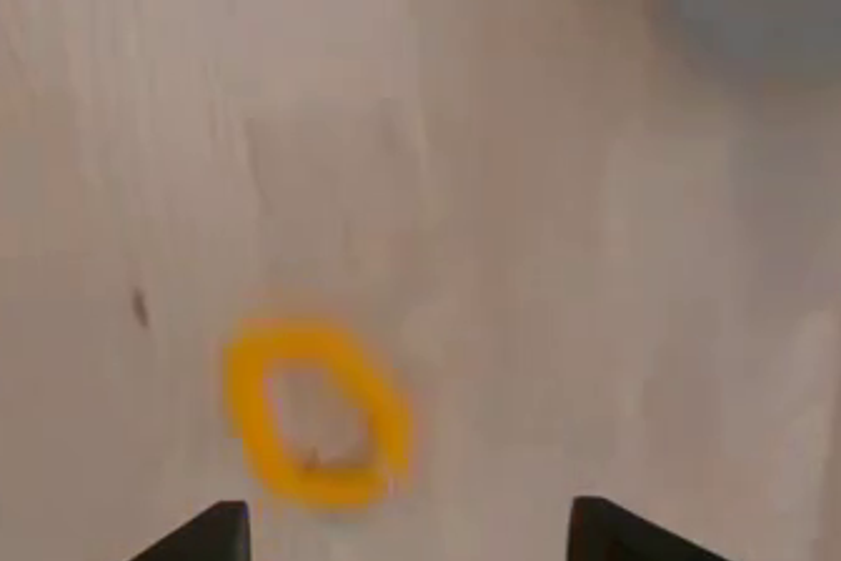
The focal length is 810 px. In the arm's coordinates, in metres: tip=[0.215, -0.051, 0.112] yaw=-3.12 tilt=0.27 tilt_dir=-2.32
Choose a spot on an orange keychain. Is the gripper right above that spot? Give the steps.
Orange keychain: at (316, 414)
Spot straight below the gripper: (288, 392)
Offset right in the image: about 0.008 m
Offset up in the image: about -0.006 m
Image right, in the arm's axes = (cos(yaw), sin(yaw)) = (cos(-3.12), sin(-3.12)) = (-1.000, -0.022)
Image up, in the arm's axes = (-sin(yaw), cos(yaw)) = (0.022, -1.000)
Move = offset right * image right + offset up * image up = 0.008 * (-1.000, -0.022) + (-0.006) * (0.022, -1.000) = (-0.008, 0.006) m
Goal = tip + move = (0.215, -0.051) + (-0.008, 0.006) = (0.207, -0.045) m
Distance to move = sqrt((-0.008)^2 + 0.006^2) = 0.010 m
Lined up (within 0.02 m)? 0.010 < 0.02, so yes
